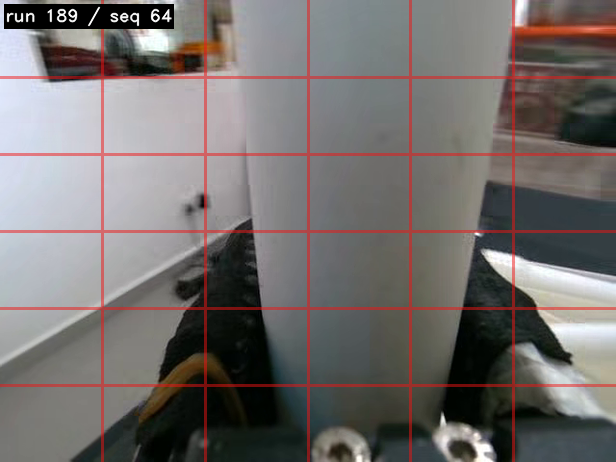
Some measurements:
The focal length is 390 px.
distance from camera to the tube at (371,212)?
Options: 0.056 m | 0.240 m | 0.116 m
0.056 m
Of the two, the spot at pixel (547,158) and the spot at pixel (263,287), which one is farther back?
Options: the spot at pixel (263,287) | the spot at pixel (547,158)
the spot at pixel (547,158)
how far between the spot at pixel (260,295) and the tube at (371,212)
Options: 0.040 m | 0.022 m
0.022 m
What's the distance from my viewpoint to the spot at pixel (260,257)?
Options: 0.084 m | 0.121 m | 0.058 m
0.058 m
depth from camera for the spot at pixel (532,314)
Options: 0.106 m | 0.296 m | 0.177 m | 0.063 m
0.063 m
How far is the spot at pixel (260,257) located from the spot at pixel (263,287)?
0.005 m
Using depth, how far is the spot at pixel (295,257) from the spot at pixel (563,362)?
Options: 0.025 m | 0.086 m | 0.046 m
0.046 m
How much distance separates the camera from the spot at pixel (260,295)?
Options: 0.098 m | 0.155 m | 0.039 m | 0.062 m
0.062 m
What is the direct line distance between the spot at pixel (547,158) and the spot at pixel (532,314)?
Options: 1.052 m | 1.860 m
1.052 m
